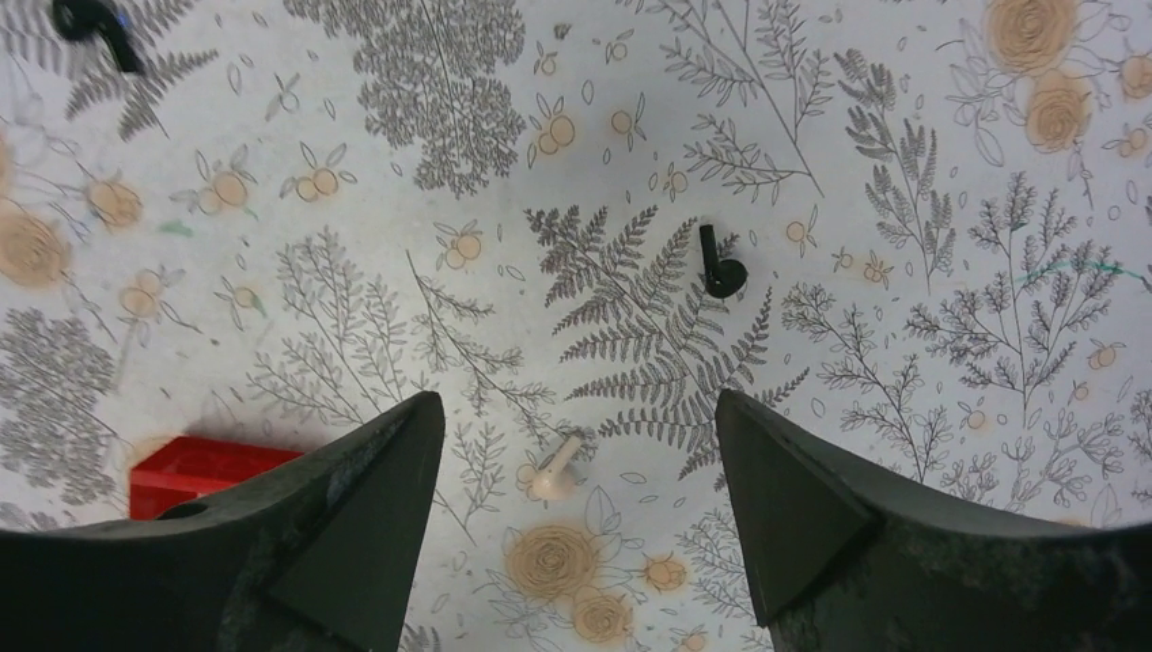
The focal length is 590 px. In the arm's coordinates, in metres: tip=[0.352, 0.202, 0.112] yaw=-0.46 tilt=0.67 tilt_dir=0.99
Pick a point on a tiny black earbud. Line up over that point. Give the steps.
Tiny black earbud: at (726, 272)
Spot straight below the gripper: (557, 323)
Offset right in the picture ≈ 0.070 m
Offset up in the picture ≈ 0.023 m
Picture right, in the arm's axes = (cos(yaw), sin(yaw)) = (cos(-0.46), sin(-0.46)) = (0.896, -0.444)
Picture up, in the arm's axes = (-sin(yaw), cos(yaw)) = (0.444, 0.896)
Move = offset right × picture right + offset up × picture up = 0.070 × (0.896, -0.444) + 0.023 × (0.444, 0.896) = (0.073, -0.010) m
Goal = tip + move = (0.352, 0.202) + (0.073, -0.010) = (0.425, 0.192) m
Length of the move = √(0.073² + (-0.010)²) = 0.074 m
Lined up before moving (within 0.02 m)? 0.074 ≥ 0.02, so no
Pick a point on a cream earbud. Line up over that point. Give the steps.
Cream earbud: at (553, 482)
Spot straight below the gripper: (557, 323)
Offset right in the picture ≈ -0.003 m
Offset up in the picture ≈ -0.071 m
Picture right, in the arm's axes = (cos(yaw), sin(yaw)) = (cos(-0.46), sin(-0.46)) = (0.896, -0.444)
Picture up, in the arm's axes = (-sin(yaw), cos(yaw)) = (0.444, 0.896)
Move = offset right × picture right + offset up × picture up = -0.003 × (0.896, -0.444) + (-0.071) × (0.444, 0.896) = (-0.034, -0.062) m
Goal = tip + move = (0.352, 0.202) + (-0.034, -0.062) = (0.318, 0.140) m
Length of the move = √((-0.034)² + (-0.062)²) = 0.071 m
Lined up before moving (within 0.02 m)? 0.071 ≥ 0.02, so no
